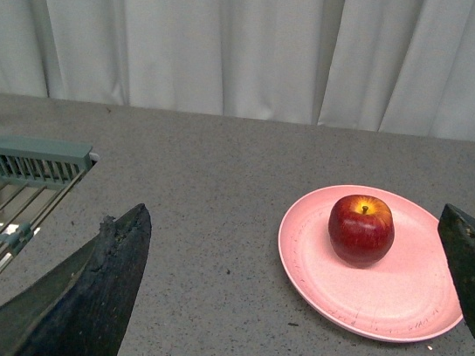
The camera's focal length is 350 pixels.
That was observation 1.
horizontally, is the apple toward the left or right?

right

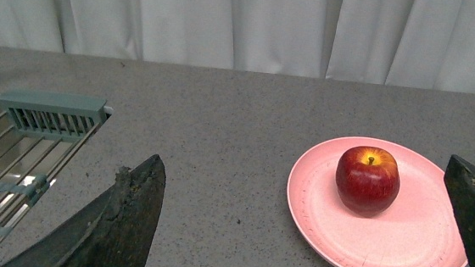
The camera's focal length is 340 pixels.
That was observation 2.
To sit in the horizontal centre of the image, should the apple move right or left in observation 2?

left

